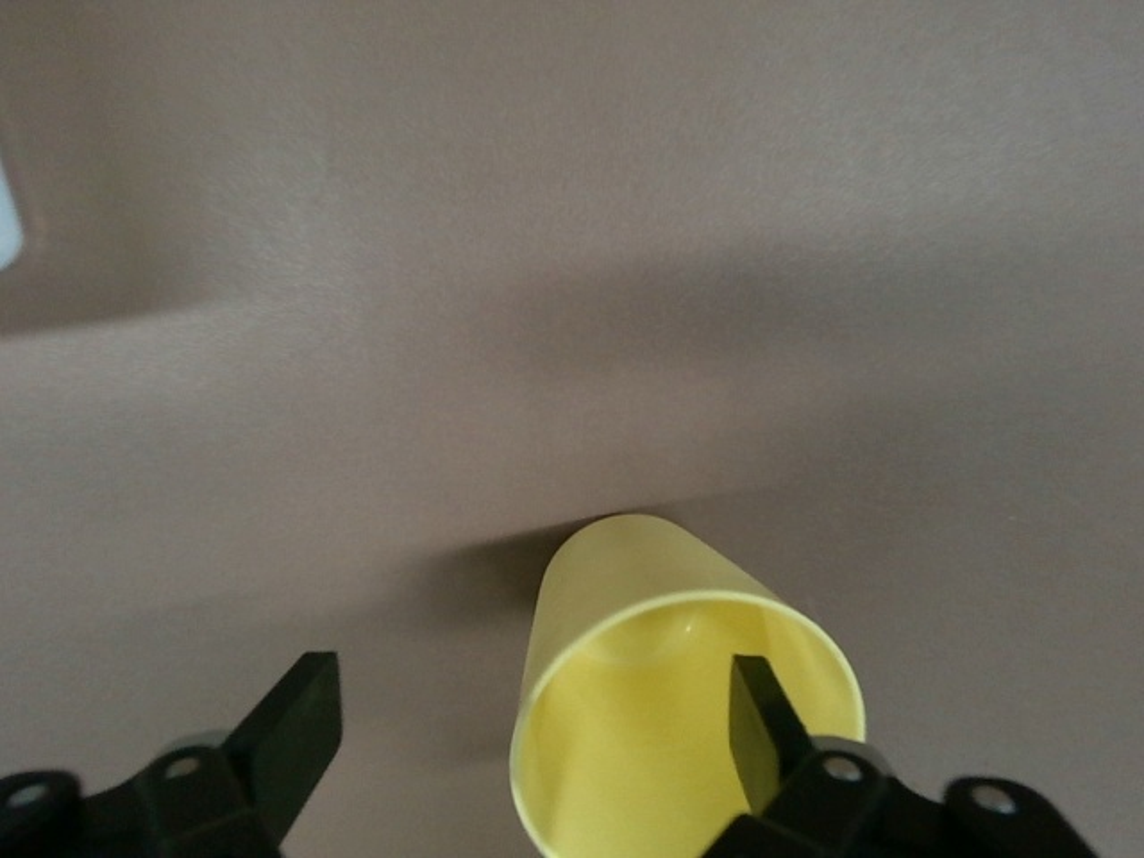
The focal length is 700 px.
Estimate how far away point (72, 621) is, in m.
0.204
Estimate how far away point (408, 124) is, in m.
0.189
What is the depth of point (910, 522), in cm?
22.6
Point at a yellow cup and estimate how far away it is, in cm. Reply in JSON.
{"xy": [621, 764], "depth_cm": 17.4}
